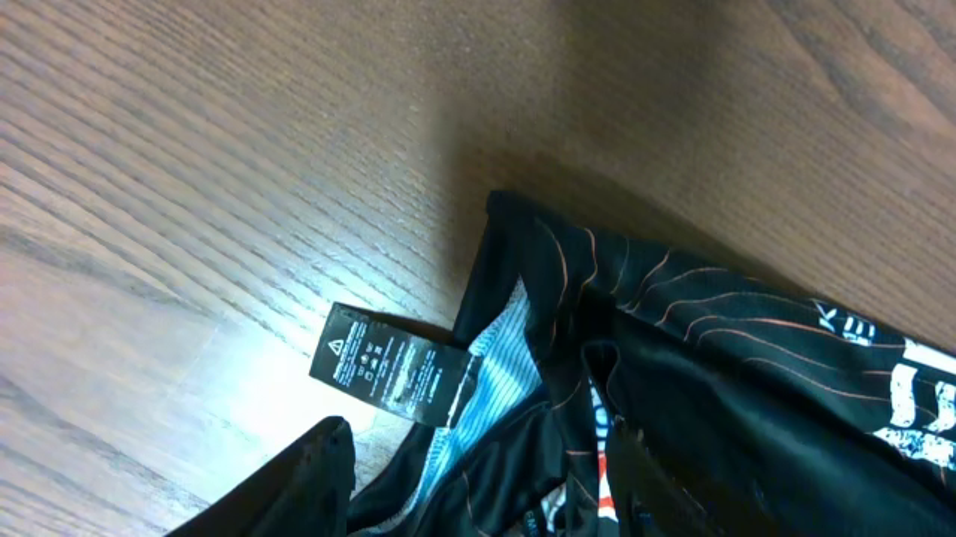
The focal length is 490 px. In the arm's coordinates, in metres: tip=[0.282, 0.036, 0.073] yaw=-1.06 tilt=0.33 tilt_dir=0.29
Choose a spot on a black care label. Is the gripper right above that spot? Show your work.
Black care label: pixel (392, 366)
Where the gripper would land: (462, 332)
Error right in the picture ~ -0.025 m
Error up in the picture ~ -0.012 m
Picture right, in the arm's axes = (cos(yaw), sin(yaw)) = (cos(-1.06), sin(-1.06)) = (0.489, -0.872)
Picture up, in the arm's axes = (-sin(yaw), cos(yaw)) = (0.872, 0.489)
Move = error right * picture right + error up * picture up = -0.025 * (0.489, -0.872) + (-0.012) * (0.872, 0.489) = (-0.023, 0.016) m
Target = tip + move = (0.282, 0.036) + (-0.023, 0.016) = (0.259, 0.052) m
Length of the move = sqrt((-0.023)**2 + 0.016**2) = 0.028 m
Lined up (within 0.02 m)? 0.028 >= 0.02, so no
